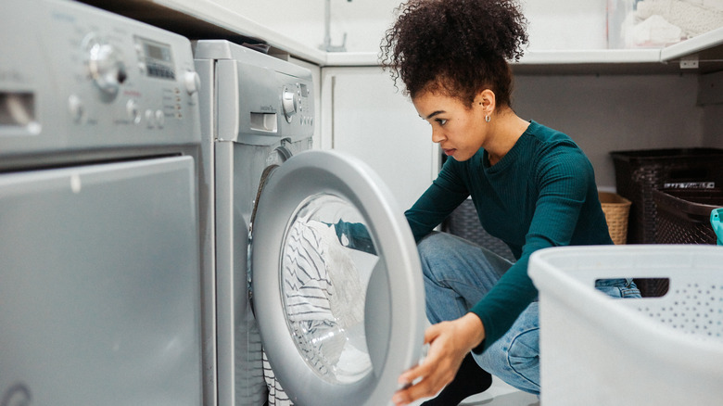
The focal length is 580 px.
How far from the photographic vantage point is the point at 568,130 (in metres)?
2.70

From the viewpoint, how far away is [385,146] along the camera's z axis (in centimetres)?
205

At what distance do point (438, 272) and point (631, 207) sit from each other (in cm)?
131

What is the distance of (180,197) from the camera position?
2.79ft

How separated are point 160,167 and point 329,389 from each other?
1.60 ft

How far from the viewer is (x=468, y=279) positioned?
1.36m

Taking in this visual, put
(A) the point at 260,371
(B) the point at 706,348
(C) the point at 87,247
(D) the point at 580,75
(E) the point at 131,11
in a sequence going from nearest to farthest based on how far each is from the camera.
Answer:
(B) the point at 706,348 → (C) the point at 87,247 → (E) the point at 131,11 → (A) the point at 260,371 → (D) the point at 580,75

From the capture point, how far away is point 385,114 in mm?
2037

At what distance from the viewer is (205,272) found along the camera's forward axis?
39.1 inches

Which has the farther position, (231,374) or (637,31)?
(637,31)

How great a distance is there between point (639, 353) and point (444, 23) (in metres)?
0.80

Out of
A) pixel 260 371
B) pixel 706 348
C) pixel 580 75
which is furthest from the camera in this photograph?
pixel 580 75

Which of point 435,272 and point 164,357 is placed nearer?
point 164,357

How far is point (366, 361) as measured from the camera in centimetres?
99

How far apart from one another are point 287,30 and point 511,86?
1.76m

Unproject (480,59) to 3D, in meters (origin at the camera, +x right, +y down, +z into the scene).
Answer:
(0.24, -0.29, 1.19)

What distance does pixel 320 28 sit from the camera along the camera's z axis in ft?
9.16

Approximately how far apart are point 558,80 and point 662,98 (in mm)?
472

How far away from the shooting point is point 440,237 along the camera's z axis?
1.42 m

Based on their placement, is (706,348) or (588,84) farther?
(588,84)

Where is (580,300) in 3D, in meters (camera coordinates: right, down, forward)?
(0.24, 0.11, 0.64)

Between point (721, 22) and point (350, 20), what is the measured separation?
1.51 meters

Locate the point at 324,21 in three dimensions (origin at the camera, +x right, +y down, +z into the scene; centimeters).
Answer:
(-17, -86, 277)
